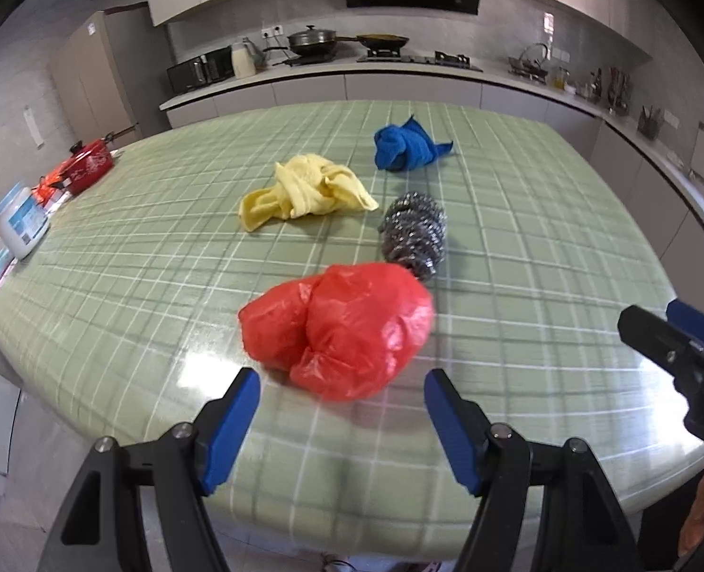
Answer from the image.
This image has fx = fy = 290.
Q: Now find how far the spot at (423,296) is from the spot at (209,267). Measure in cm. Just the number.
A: 18.5
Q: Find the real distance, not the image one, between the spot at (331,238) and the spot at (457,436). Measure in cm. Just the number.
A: 19.2
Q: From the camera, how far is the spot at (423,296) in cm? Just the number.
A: 14.2
